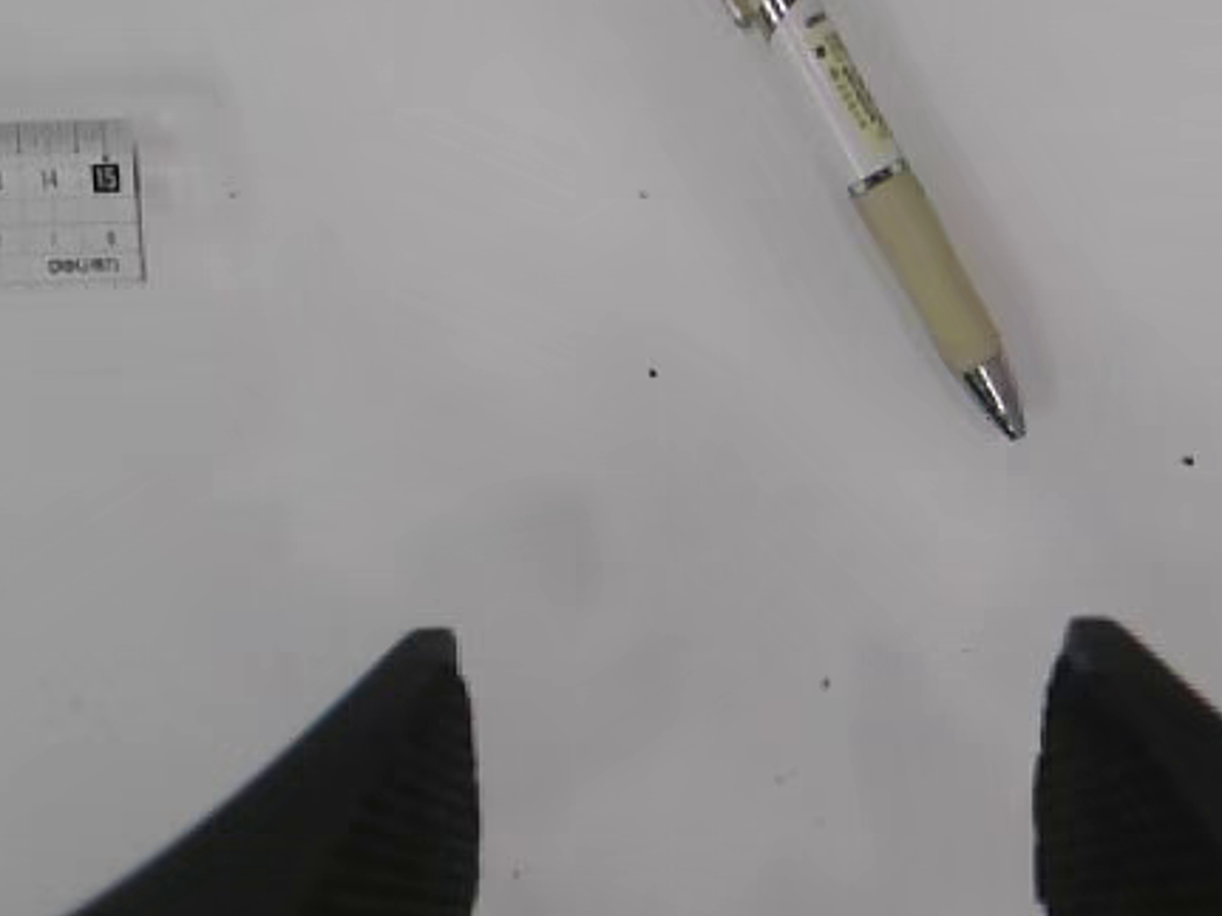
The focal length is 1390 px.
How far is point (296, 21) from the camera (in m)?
0.252
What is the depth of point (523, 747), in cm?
26.9
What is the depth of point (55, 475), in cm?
26.3
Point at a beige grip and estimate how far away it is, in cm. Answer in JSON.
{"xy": [900, 214], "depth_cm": 24.5}
